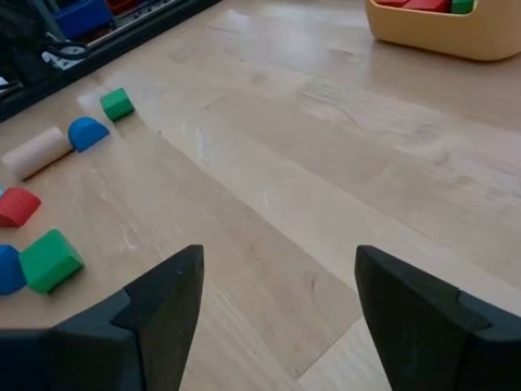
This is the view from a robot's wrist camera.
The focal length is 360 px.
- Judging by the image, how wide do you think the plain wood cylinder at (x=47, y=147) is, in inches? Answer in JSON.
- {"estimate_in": 1.2}
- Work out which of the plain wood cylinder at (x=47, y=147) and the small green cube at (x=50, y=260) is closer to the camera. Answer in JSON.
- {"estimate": "small green cube"}
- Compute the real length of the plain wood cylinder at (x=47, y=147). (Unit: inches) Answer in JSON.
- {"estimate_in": 2.4}
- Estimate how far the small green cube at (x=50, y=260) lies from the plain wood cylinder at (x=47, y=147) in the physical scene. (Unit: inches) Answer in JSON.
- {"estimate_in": 6.9}
